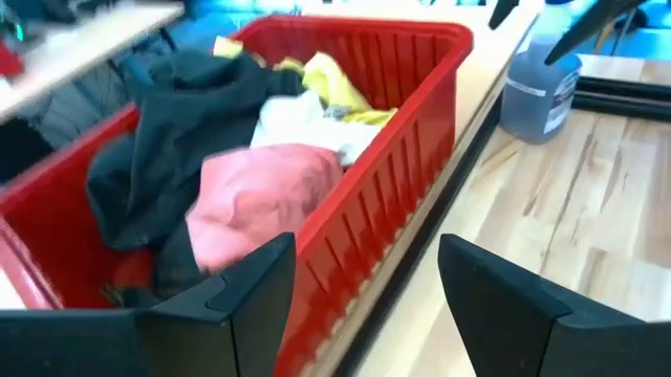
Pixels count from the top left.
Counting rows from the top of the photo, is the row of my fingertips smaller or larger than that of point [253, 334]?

smaller

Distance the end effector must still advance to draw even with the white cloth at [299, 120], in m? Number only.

0.443

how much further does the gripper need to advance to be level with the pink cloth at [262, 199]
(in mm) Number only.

293

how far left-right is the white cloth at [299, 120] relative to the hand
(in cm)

7.3 left

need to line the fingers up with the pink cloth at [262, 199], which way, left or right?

left

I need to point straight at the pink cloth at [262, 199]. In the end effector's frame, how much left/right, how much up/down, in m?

0.105 left; 0.096 down

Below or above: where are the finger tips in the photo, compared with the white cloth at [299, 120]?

below

